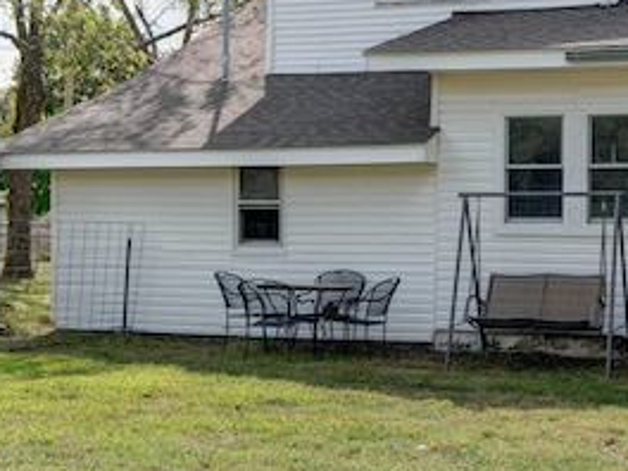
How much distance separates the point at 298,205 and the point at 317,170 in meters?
0.50

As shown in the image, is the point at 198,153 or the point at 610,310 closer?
the point at 610,310

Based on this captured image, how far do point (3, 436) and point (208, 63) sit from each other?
356 inches

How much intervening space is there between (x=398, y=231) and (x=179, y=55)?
5989mm

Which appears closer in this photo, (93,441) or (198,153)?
(93,441)

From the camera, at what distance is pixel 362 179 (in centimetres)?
1131

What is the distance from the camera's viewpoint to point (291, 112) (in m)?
12.0

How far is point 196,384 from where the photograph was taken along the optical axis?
28.9ft

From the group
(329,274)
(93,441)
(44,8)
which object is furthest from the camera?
(44,8)

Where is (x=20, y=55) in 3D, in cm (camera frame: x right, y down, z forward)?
(-622, -387, 2212)

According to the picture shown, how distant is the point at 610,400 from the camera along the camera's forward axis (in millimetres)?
7737

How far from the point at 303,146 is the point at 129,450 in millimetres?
5429

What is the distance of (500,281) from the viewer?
10090mm

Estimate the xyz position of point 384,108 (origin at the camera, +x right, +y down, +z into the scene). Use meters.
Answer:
(0.85, -1.52, 11.57)

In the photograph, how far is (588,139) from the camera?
9.92 metres

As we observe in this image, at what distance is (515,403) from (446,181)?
354 centimetres

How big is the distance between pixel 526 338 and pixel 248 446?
4.61 metres

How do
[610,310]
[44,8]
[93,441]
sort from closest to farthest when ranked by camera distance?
[93,441]
[610,310]
[44,8]

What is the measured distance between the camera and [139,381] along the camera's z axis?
896cm

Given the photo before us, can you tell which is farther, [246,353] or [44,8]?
[44,8]

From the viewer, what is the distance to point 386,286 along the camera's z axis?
438 inches

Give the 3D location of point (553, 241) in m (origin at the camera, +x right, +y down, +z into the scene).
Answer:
(2.55, 0.06, 10.07)

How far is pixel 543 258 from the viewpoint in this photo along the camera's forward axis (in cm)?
1012
